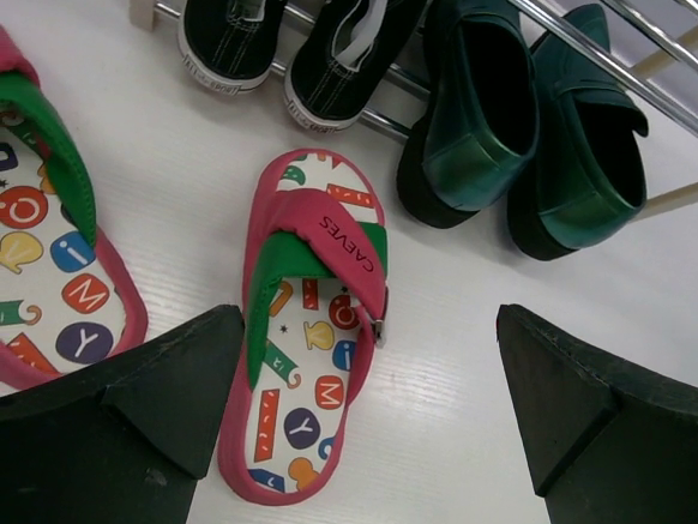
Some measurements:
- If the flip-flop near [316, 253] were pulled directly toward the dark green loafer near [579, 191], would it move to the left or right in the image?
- right
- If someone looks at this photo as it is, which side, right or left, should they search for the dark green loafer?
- right
